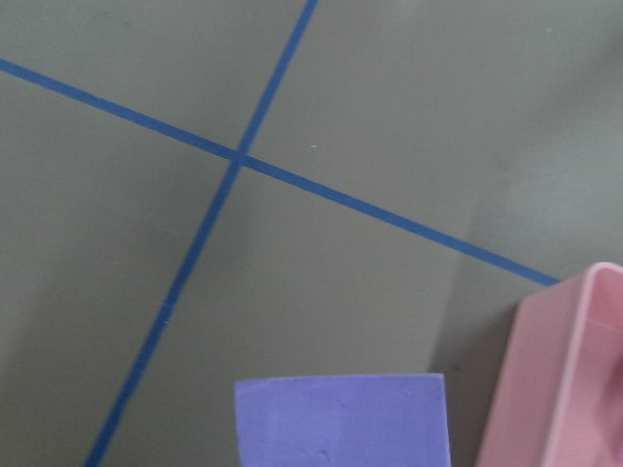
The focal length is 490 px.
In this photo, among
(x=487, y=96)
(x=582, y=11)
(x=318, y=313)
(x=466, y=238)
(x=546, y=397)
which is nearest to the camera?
(x=546, y=397)

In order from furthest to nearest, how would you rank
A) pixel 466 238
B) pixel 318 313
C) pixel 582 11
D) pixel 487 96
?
pixel 582 11 > pixel 487 96 > pixel 466 238 > pixel 318 313

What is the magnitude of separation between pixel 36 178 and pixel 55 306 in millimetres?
107

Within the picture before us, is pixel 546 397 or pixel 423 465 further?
pixel 546 397

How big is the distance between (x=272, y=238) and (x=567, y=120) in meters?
0.30

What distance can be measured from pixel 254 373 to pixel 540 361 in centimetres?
21.1

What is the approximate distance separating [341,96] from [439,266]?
0.18 m

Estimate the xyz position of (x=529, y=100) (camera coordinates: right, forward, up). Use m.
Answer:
(0.208, 0.466, 0.127)

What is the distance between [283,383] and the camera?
0.13 m

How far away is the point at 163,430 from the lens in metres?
0.37

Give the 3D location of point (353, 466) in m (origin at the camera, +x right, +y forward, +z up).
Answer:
(0.011, 0.126, -0.061)

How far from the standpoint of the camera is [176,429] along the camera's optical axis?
0.37 meters

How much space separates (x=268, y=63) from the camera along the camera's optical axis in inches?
17.64

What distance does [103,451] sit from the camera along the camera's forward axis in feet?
1.18

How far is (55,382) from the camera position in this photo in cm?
36.7

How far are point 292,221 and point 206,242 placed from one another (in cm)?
7.4

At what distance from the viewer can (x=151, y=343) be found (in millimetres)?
381

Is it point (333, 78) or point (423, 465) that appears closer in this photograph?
point (423, 465)

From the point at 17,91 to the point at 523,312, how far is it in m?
0.47

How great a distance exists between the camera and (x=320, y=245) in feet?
1.35

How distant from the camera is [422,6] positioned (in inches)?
18.86

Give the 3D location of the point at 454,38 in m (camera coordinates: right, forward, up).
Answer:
(0.139, 0.474, 0.189)

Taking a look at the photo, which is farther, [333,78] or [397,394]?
[333,78]
